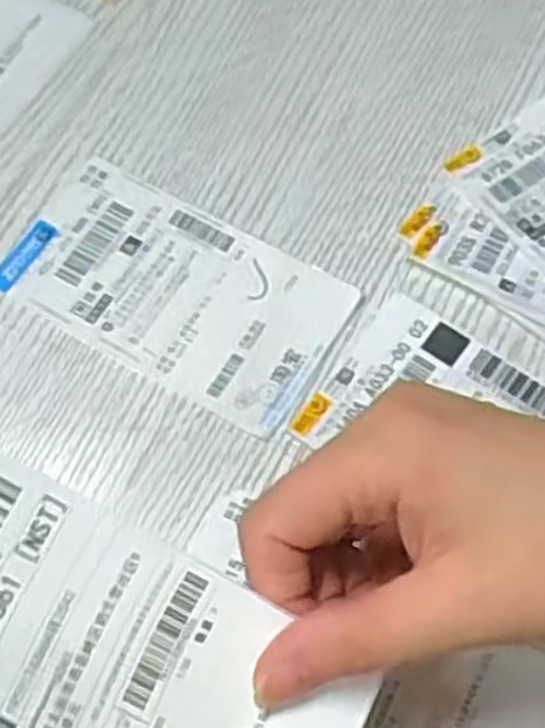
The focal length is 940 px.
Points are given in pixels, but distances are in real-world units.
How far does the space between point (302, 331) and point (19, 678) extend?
195 mm

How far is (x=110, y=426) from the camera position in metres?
0.346

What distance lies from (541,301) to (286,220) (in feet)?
0.348

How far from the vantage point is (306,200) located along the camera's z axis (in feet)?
1.319

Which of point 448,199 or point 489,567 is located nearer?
point 489,567

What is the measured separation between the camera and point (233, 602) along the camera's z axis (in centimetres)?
23.3

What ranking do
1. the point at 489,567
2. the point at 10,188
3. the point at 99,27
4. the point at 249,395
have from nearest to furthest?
the point at 489,567
the point at 249,395
the point at 10,188
the point at 99,27

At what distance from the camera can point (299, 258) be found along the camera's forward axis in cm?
38.7

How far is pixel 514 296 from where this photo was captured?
1.260 feet

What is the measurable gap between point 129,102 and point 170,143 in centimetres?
2.9

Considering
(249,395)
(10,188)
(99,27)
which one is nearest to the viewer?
(249,395)

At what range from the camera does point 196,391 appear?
35.6cm

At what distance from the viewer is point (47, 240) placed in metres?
0.383

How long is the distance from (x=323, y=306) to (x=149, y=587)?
6.86 inches

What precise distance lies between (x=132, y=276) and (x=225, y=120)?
88mm

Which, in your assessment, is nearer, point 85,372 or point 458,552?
point 458,552

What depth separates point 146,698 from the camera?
0.727 feet

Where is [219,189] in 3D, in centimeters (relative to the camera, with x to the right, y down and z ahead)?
(-2.2, -7.2, 40.3)

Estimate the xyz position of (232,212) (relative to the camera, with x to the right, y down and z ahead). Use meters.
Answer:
(-0.017, -0.062, 0.397)

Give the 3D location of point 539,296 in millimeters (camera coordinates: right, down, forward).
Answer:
(105, -26, 385)

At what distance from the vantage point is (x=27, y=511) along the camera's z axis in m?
0.222

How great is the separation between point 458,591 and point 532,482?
0.030 m
